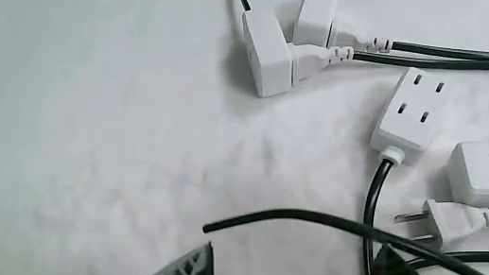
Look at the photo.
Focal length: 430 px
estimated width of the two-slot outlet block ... 0.028 m
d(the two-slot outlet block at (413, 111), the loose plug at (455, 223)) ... 0.061 m
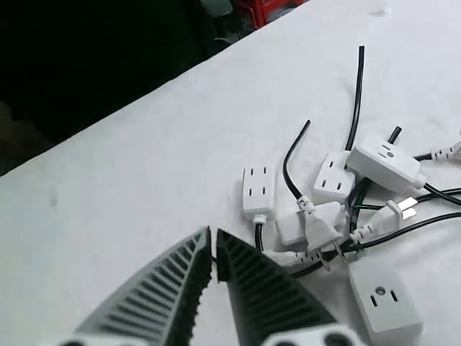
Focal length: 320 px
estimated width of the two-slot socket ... 0.027 m
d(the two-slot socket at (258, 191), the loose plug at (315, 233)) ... 0.067 m
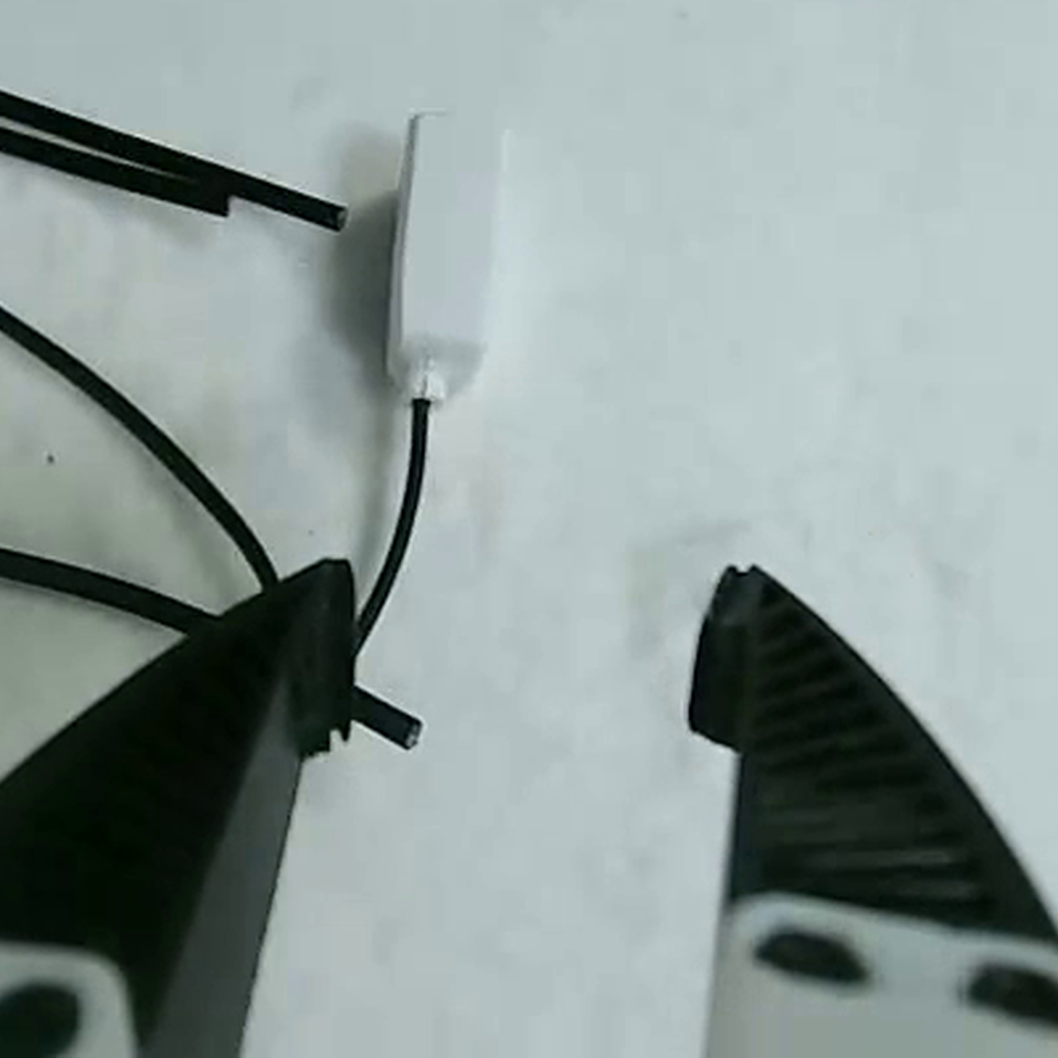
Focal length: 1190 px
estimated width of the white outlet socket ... 0.019 m
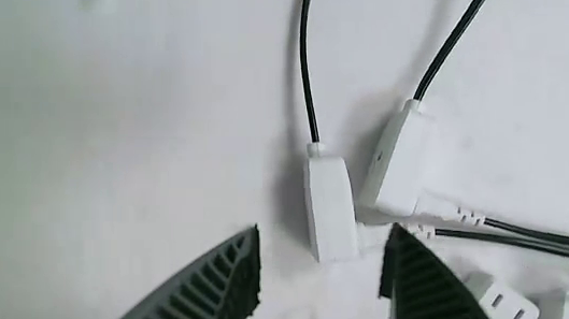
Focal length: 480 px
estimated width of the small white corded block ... 0.021 m
